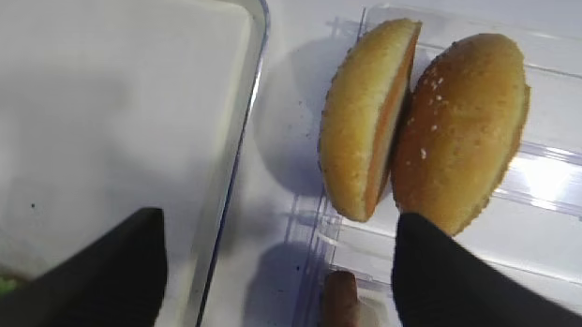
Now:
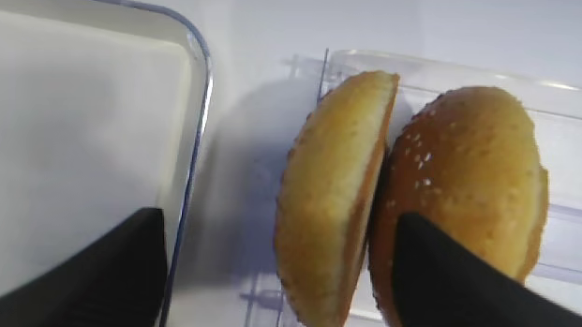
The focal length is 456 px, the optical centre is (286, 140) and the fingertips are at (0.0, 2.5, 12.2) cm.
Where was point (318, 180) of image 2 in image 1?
[356, 88]
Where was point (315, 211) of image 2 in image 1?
[353, 109]
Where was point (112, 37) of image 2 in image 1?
out of view
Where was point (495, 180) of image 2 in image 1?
[489, 91]
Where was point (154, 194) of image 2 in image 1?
[214, 129]
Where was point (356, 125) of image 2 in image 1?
[387, 49]
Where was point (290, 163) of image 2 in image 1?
[333, 83]
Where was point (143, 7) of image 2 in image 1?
out of view
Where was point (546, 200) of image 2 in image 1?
[527, 108]
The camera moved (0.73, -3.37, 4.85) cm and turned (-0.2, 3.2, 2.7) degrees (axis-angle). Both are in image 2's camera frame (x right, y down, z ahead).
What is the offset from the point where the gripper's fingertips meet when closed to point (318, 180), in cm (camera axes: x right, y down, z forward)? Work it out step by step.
Same point in image 1: (356, 88)
Lens distortion: small
Without the rotation = (356, 88) rotated by (0.2, -3.2, -2.7) degrees = (328, 84)
Disparity in y = 84 - 180 = -96 px
Pixels from centre = 84 - 140 = -56 px
Depth = (focal length · move down - pixels from centre · move ahead) / disparity = (456 · (-3.37) - (-56) · 4.85) / (-96) = (-1536.72 - (-271.6)) / (-96) = -1265.12 / (-96) = 13.2 cm
Right of the camera = (x - centre x) · depth / focal length = (318 - 286) · 13.2 / 456 = 0.9 cm
Down from the camera = (y - centre y) · depth / focal length = (180 - 140) · 13.2 / 456 = 1.2 cm
From the fingertips = (right, down, depth) - fingertips = (0.9, 1.2, 13.2) - (0.0, 2.5, 12.2) = (0.9, -1.3, 1.0) cm
If I closed now, would that point be between the fingertips? maybe
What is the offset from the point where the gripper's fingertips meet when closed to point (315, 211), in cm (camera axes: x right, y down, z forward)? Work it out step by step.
Same point in image 1: (353, 109)
Lens distortion: small
Without the rotation = (353, 109) rotated by (0.2, -3.2, -2.7) degrees = (326, 105)
Disparity in y = 105 - 211 = -106 px
Pixels from centre = 105 - 140 = -35 px
Depth = (focal length · move down - pixels from centre · move ahead) / disparity = (456 · (-3.37) - (-35) · 4.85) / (-106) = (-1536.72 - (-169.75)) / (-106) = -1366.97 / (-106) = 12.9 cm
Right of the camera = (x - centre x) · depth / focal length = (315 - 286) · 12.9 / 456 = 0.8 cm
Down from the camera = (y - centre y) · depth / focal length = (211 - 140) · 12.9 / 456 = 2.0 cm
From the fingertips = (right, down, depth) - fingertips = (0.8, 2.0, 12.9) - (0.0, 2.5, 12.2) = (0.8, -0.5, 0.7) cm
If I closed now, would that point be between the fingertips? maybe
